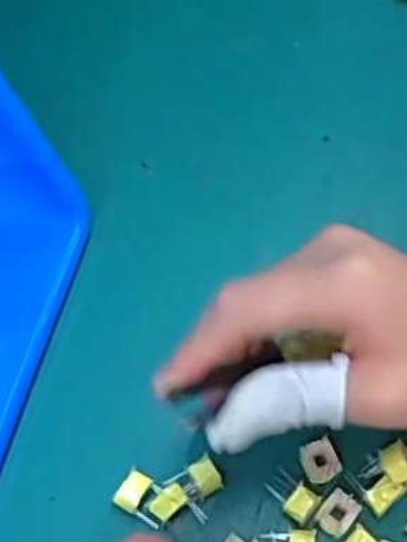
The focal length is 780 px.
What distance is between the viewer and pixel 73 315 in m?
0.389

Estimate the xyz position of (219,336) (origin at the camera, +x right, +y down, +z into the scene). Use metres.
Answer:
(0.006, 0.022, 0.258)

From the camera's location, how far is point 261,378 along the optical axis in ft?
0.883

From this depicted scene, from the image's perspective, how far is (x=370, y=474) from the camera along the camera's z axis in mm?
328

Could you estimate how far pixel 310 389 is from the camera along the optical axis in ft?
0.881

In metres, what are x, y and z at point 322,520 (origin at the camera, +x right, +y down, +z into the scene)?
(0.050, 0.105, 0.324)

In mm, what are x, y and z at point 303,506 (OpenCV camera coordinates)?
(42, 98, 320)

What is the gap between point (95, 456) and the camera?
1.167ft

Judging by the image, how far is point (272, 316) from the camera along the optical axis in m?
0.256

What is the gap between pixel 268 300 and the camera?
255 mm

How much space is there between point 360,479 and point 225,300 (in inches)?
4.82

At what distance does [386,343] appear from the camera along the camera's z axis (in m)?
0.258

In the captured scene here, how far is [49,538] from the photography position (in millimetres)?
333
